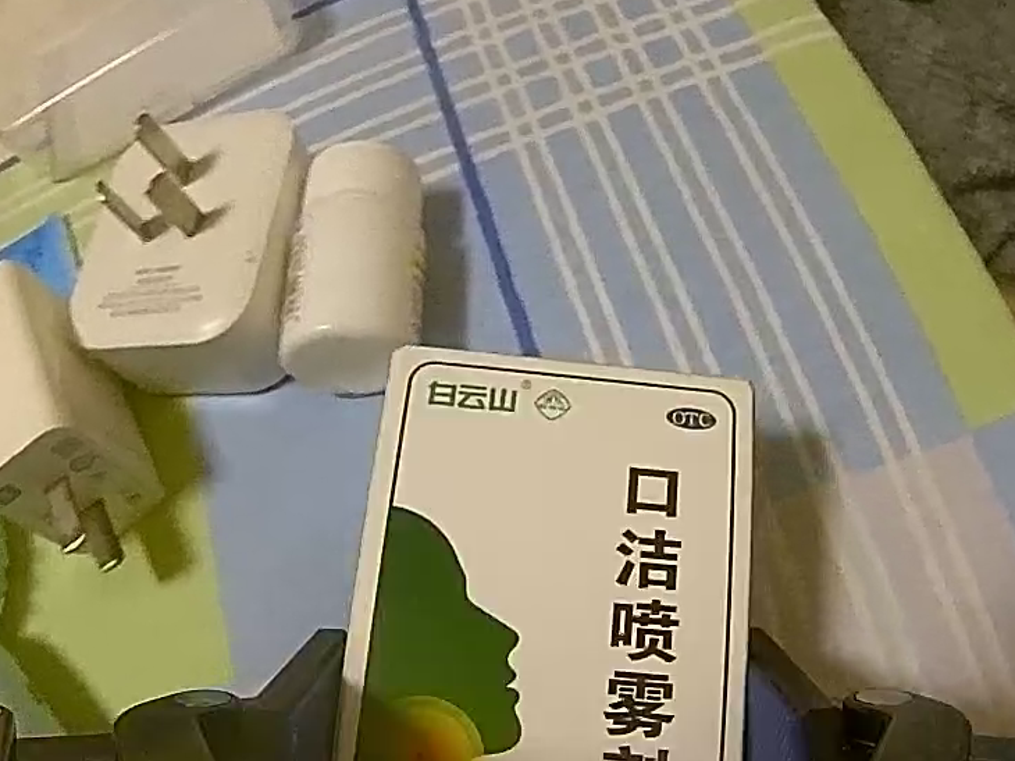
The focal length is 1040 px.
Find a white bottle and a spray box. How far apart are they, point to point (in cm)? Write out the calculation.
White bottle: pixel (360, 246), depth ≈ 20.3 cm
Spray box: pixel (538, 749), depth ≈ 11.6 cm
Gap across the image ≈ 7.9 cm
Depth gap = 20.3 - 11.6 = 8.7 cm
Total distance = √(gap across the image² + depth gap²) = √(7.9² + 8.7²) = 11.8 cm
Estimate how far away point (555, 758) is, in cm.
11.5
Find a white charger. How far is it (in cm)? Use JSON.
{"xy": [182, 277], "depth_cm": 20.8}
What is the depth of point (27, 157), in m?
0.26
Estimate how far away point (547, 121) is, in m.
0.24
